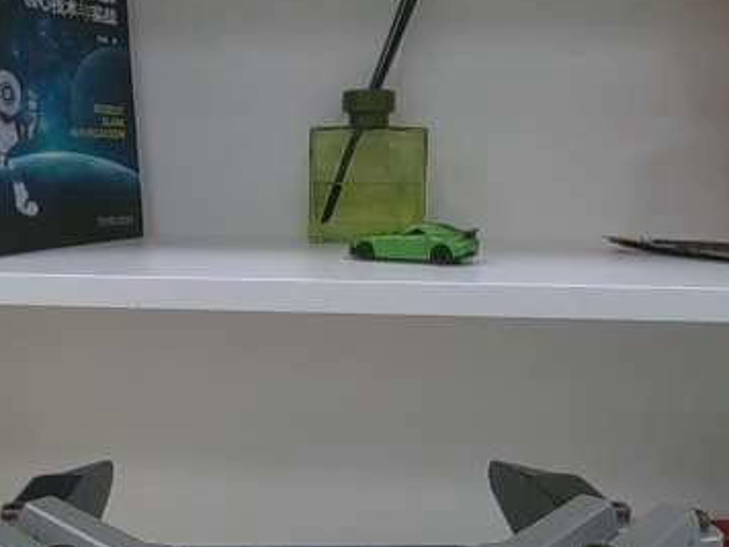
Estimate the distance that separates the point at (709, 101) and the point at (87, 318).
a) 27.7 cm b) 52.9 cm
b
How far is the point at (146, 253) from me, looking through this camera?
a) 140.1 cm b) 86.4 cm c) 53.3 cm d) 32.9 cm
c
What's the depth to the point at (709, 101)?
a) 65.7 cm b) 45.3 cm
a
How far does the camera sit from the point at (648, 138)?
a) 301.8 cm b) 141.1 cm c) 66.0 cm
c
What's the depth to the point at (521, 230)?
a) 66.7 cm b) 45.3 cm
a
